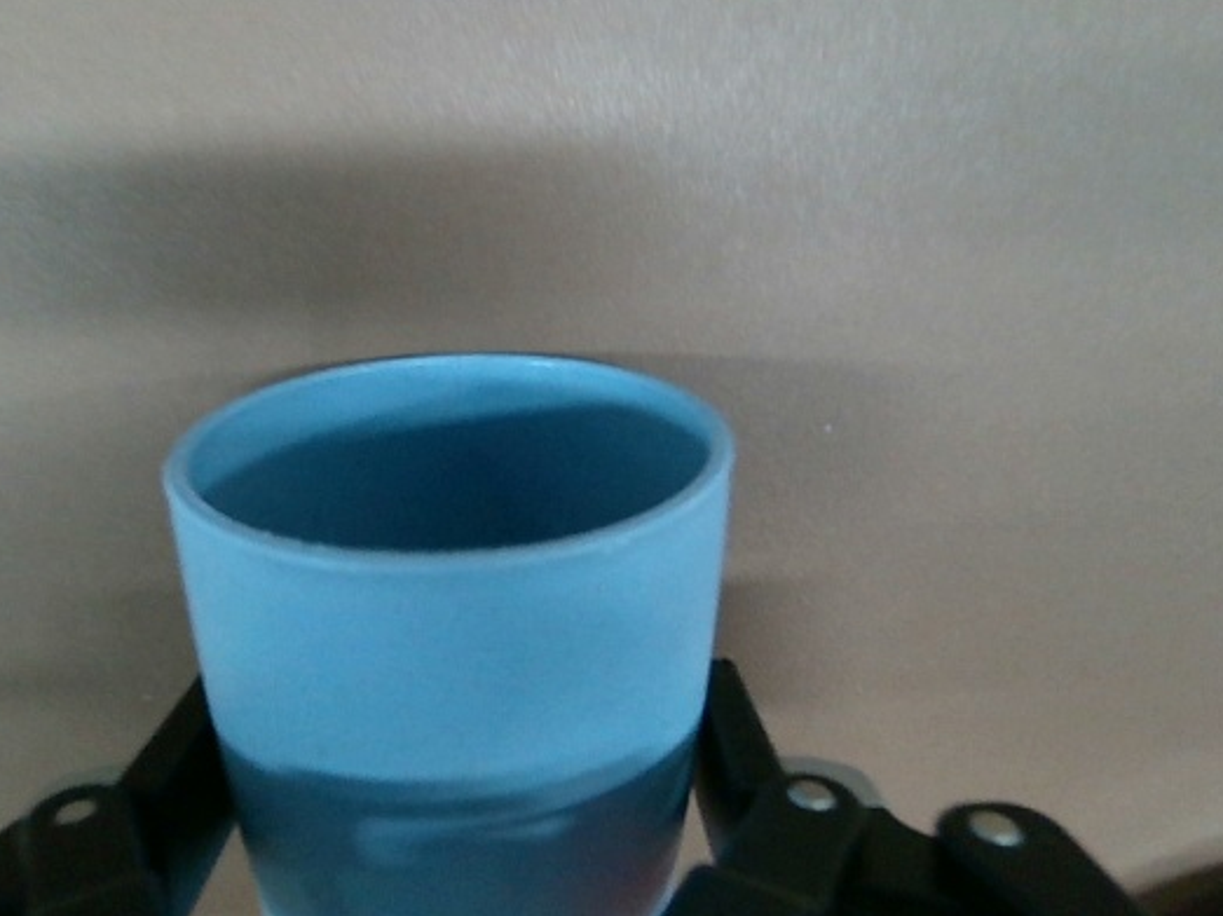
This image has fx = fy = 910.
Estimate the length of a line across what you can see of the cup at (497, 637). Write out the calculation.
Physical size ≈ 6.9 cm
Edges: (195, 637), (711, 637)
Size in the image = 711 − 195 = 516 px
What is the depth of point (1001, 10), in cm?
14.8
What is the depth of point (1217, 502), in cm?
16.9
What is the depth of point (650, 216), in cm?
15.4
